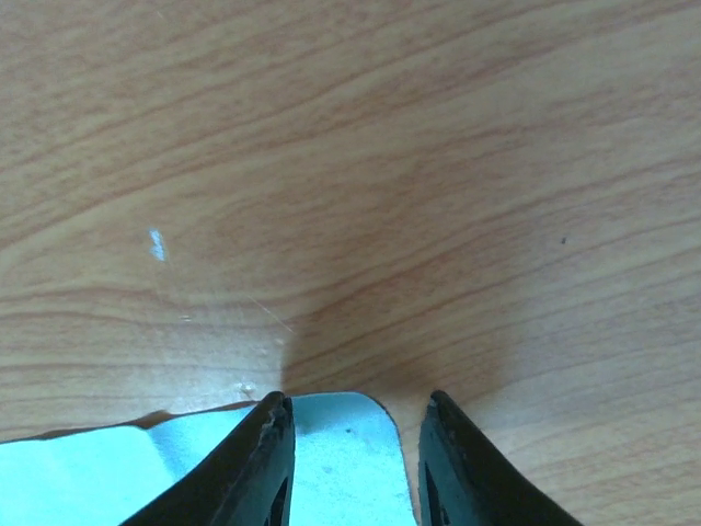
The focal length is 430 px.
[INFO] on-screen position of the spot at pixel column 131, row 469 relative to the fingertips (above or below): below
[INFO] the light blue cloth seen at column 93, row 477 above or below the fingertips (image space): below
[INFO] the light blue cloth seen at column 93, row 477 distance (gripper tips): 71 mm
